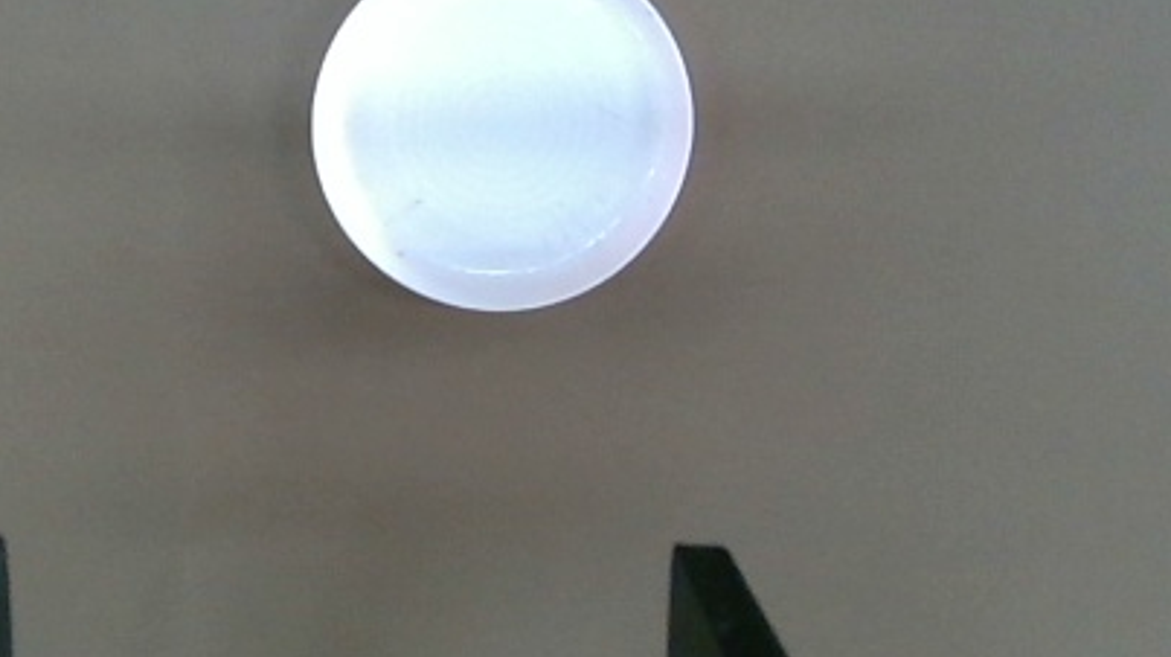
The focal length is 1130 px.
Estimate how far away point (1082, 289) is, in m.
0.584
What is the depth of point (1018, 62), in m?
0.560
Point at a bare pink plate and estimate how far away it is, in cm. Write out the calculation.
Pixel: (501, 126)
Edges: (312, 125), (693, 125)
Size in the image = 693 - 312 = 381 px
Real size ≈ 18.7 cm
Distance = focal length × real size / size in the image = 1130 × 18.7 / 381 = 55.5 cm
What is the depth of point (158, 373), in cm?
59.2
